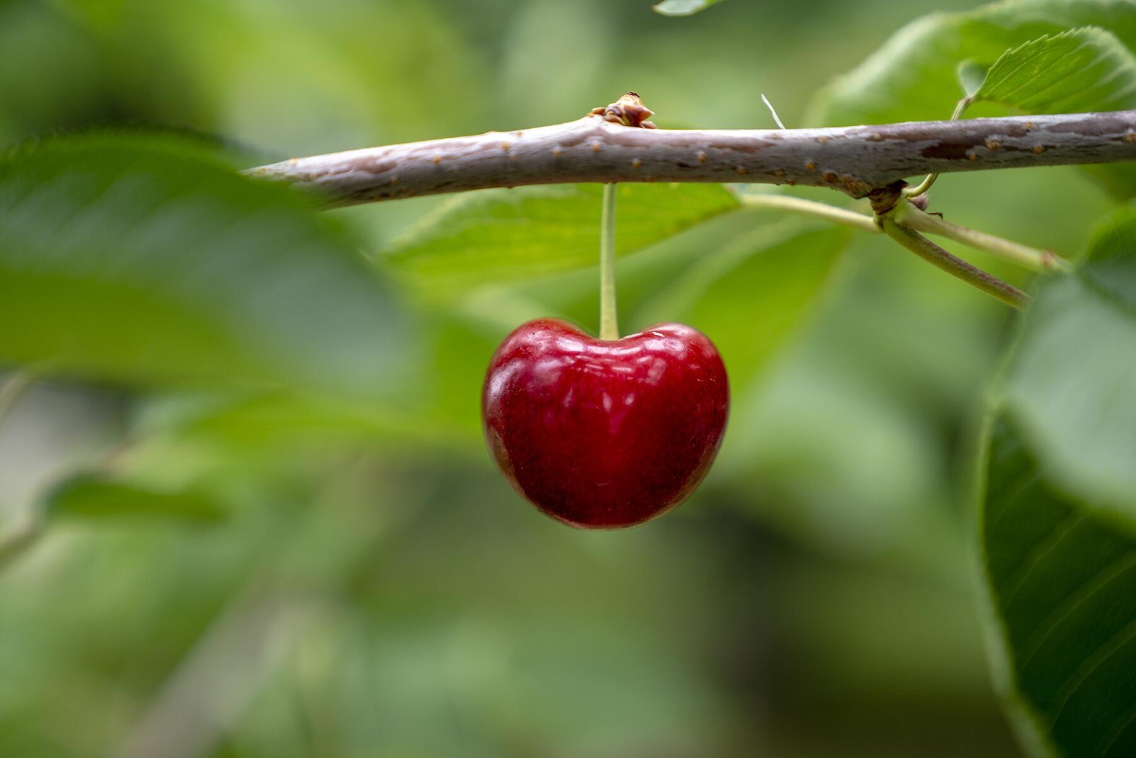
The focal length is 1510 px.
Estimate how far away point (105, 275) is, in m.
0.109
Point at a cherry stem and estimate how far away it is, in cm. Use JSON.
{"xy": [608, 266], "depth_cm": 15.9}
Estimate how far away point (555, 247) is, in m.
0.175
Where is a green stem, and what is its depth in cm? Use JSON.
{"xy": [982, 241], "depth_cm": 15.3}
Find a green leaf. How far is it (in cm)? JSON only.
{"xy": [542, 228], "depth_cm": 17.1}
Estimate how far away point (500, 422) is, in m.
0.153
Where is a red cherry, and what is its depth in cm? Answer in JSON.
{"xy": [604, 419], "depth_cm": 15.0}
